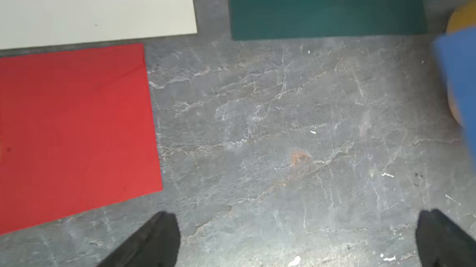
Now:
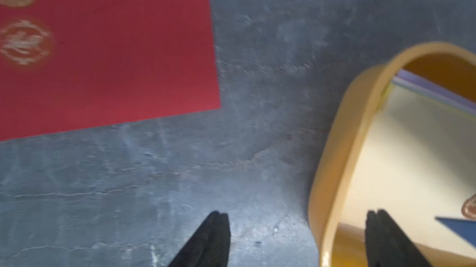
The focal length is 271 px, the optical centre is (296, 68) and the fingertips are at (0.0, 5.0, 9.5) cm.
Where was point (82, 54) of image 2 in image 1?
[28, 157]
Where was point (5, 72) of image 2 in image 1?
out of view
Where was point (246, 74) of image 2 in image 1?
[186, 155]
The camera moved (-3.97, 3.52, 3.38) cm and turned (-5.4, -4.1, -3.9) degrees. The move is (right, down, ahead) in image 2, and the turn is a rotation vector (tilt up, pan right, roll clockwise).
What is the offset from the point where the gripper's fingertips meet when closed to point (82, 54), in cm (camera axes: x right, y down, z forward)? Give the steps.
Match in image 1: (28, 157)
Lens distortion: small, but non-square pixels can throw off triangulation
Depth by eye ≈ 16.8 cm
Right of the camera = (x - centre x) * depth / focal length = (82 - 296) * 16.8 / 271 = -13.3 cm
Down from the camera = (y - centre y) * depth / focal length = (54 - 68) * 16.8 / 271 = -0.9 cm
From the fingertips = (right, down, depth) - fingertips = (-13.3, -0.9, 16.8) - (0.0, 5.0, 9.5) = (-13.3, -5.9, 7.3) cm
Would closing now pinch that exact spot? no
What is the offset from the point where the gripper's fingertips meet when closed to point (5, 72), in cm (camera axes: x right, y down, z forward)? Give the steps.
Match in image 1: out of view, so can't triangulate
Depth by eye ≈ 15.8 cm
Right of the camera = (x - centre x) * depth / focal length = (5 - 296) * 15.8 / 271 = -17.0 cm
Down from the camera = (y - centre y) * depth / focal length = (72 - 68) * 15.8 / 271 = 0.2 cm
From the fingertips = (right, down, depth) - fingertips = (-17.0, 0.2, 15.8) - (0.0, 5.0, 9.5) = (-17.0, -4.8, 6.3) cm
Would closing now pinch that exact spot? no
